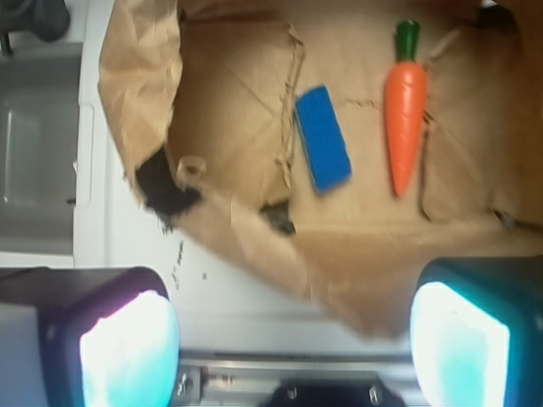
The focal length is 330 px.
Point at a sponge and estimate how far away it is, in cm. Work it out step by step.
Location: (323, 138)
Opposite edges: (309, 90), (335, 187)
Apparent span = √((335 − 309)² + (187 − 90)²) = 100 px
Physical span ≈ 7.1 cm
Distance = focal length × physical span ÷ apparent span = 330 × 7.1 ÷ 100 = 23.4 cm
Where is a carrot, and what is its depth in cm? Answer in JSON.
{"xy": [405, 125], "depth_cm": 23.3}
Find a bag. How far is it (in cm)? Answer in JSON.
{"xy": [535, 51], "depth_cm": 18.8}
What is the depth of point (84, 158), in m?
0.253
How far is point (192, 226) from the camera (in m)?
0.139
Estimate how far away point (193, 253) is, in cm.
24.7
